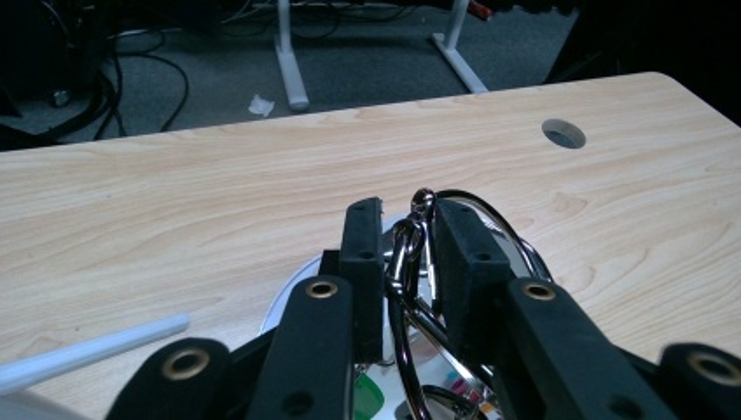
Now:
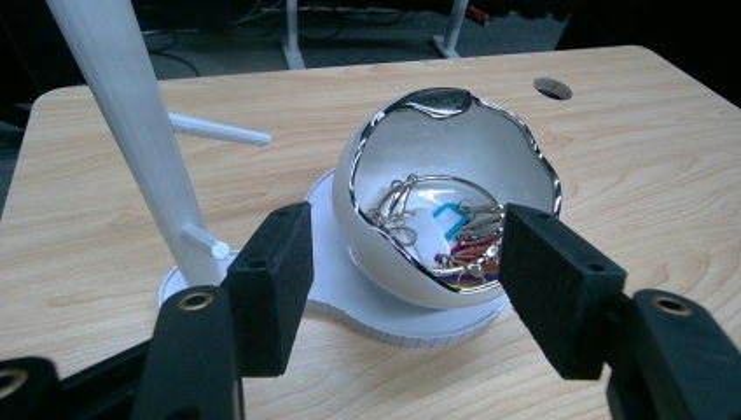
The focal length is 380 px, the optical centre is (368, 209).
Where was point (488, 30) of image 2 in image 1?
[490, 26]
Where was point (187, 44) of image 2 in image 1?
[175, 45]
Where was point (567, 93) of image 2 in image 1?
[580, 138]
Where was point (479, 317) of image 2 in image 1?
out of view
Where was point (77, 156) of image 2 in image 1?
out of view
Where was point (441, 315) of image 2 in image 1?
out of view
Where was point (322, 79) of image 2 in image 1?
[298, 131]
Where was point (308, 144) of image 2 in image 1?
[277, 224]
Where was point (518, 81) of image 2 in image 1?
[524, 124]
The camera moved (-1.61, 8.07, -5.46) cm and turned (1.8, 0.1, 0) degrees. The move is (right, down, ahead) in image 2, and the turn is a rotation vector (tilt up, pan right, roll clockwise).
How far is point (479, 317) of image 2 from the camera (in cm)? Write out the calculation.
Same point in image 1: out of view, so can't triangulate
Depth ≈ 24.7 cm
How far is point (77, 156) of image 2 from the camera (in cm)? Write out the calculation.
Same point in image 1: out of view, so can't triangulate
Depth ≈ 30.5 cm
